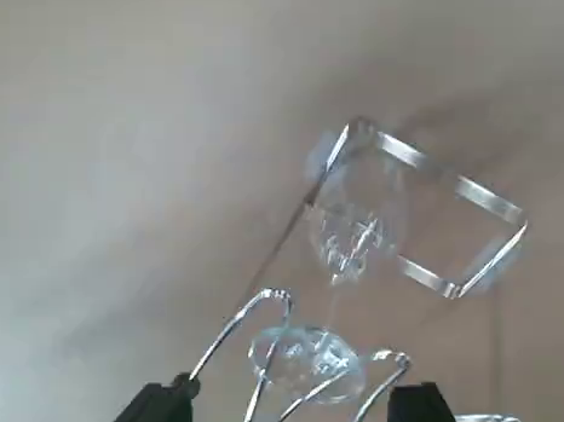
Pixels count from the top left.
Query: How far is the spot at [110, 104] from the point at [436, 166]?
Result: 341 mm
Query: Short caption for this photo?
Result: Wire gripper near clear and shiny metallic objects
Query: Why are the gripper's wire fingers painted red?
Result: They aren't red; they're shiny silver.
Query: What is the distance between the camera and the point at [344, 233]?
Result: 507 mm
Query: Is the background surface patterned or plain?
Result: It looks plain, with soft shadows across it.
